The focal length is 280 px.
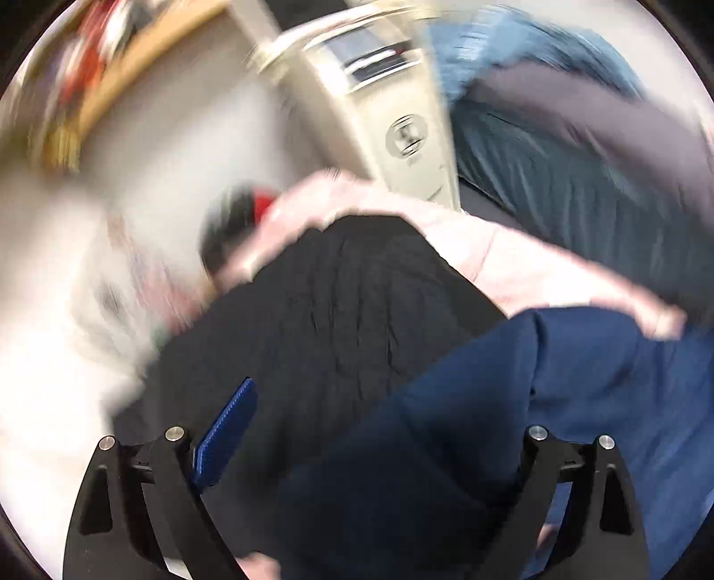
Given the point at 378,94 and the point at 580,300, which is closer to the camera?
the point at 580,300

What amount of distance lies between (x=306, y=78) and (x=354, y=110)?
0.587ft

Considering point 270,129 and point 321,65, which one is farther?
point 270,129

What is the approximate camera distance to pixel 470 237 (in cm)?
37.7

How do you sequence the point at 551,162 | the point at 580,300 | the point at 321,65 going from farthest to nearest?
1. the point at 551,162
2. the point at 321,65
3. the point at 580,300

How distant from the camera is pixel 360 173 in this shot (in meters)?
0.832

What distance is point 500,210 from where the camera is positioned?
3.743 feet

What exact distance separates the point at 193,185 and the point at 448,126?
37.84 inches

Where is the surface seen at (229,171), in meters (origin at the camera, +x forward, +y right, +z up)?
(0.906, -0.492, 0.505)

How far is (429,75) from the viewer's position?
600mm

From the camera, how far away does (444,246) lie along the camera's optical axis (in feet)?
1.266

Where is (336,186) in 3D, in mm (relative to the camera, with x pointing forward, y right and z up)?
(562, -43, 250)

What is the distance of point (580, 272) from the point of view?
288 mm

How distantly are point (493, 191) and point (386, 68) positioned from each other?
0.803m

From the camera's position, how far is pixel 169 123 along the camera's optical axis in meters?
0.662

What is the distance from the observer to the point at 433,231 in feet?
1.329

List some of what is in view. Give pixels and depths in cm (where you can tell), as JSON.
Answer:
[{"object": "navy sleeve", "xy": [446, 423]}, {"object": "black garment", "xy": [348, 304]}, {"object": "white appliance", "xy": [393, 111], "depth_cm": 65.2}]

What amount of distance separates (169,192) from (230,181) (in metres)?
0.255
